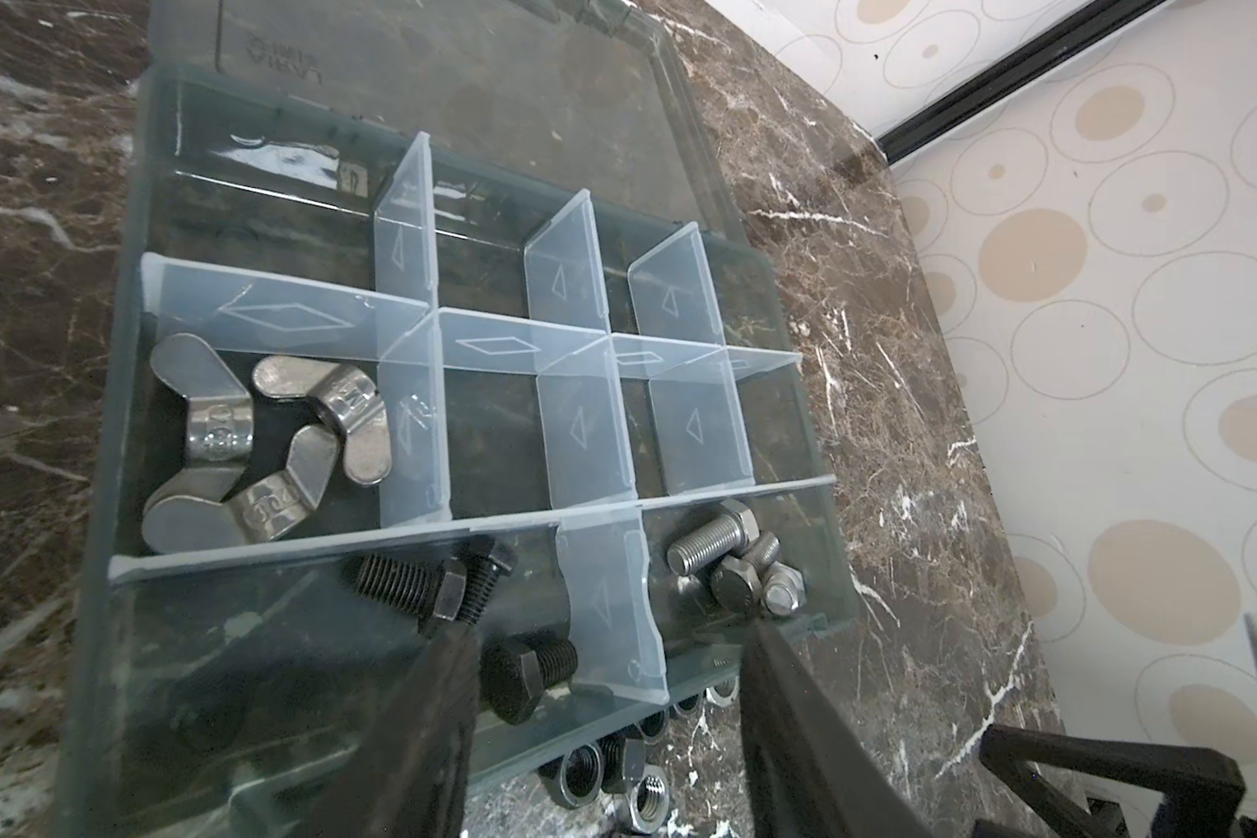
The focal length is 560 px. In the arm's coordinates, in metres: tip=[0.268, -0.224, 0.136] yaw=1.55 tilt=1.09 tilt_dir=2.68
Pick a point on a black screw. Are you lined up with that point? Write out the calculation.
Black screw: pixel (530, 677)
Spot straight below the gripper: (355, 657)
Gap right in the image ≈ 0.051 m
Gap up in the image ≈ -0.006 m
Image right, in the arm's axes = (cos(yaw), sin(yaw)) = (cos(1.55), sin(1.55)) = (0.021, 1.000)
Image up, in the arm's axes = (-sin(yaw), cos(yaw)) = (-1.000, 0.021)
Move = gap right × image right + gap up × image up = 0.051 × (0.021, 1.000) + (-0.006) × (-1.000, 0.021) = (0.007, 0.051) m
Goal = tip + move = (0.268, -0.224) + (0.007, 0.051) = (0.275, -0.173) m
Distance to move = √(0.007² + 0.051²) = 0.051 m
Lined up (within 0.02 m)? 0.051 ≥ 0.02, so no
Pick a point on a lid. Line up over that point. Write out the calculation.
Lid: pixel (420, 63)
Spot straight below the gripper: (355, 657)
Gap right in the image ≈ -0.017 m (as if seen from straight overhead; perspective puts the point's pixel right of the landing spot)
Gap up in the image ≈ 0.249 m
Image right, in the arm's axes = (cos(yaw), sin(yaw)) = (cos(1.55), sin(1.55)) = (0.021, 1.000)
Image up, in the arm's axes = (-sin(yaw), cos(yaw)) = (-1.000, 0.021)
Move = gap right × image right + gap up × image up = -0.017 × (0.021, 1.000) + 0.249 × (-1.000, 0.021) = (-0.249, -0.012) m
Goal = tip + move = (0.268, -0.224) + (-0.249, -0.012) = (0.019, -0.236) m
Distance to move = √((-0.249)² + (-0.012)²) = 0.249 m
Already lined up (within 0.02 m)? 0.249 ≥ 0.02, so no
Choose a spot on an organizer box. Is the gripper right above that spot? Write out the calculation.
Organizer box: pixel (106, 447)
Spot straight below the gripper: (355, 657)
Gap right in the image ≈ -0.077 m
Gap up in the image ≈ 0.040 m
Image right, in the arm's axes = (cos(yaw), sin(yaw)) = (cos(1.55), sin(1.55)) = (0.021, 1.000)
Image up, in the arm's axes = (-sin(yaw), cos(yaw)) = (-1.000, 0.021)
Move = gap right × image right + gap up × image up = -0.077 × (0.021, 1.000) + 0.040 × (-1.000, 0.021) = (-0.042, -0.076) m
Goal = tip + move = (0.268, -0.224) + (-0.042, -0.076) = (0.226, -0.300) m
Distance to move = √((-0.042)² + (-0.076)²) = 0.087 m
Lined up (within 0.02 m)? 0.087 ≥ 0.02, so no
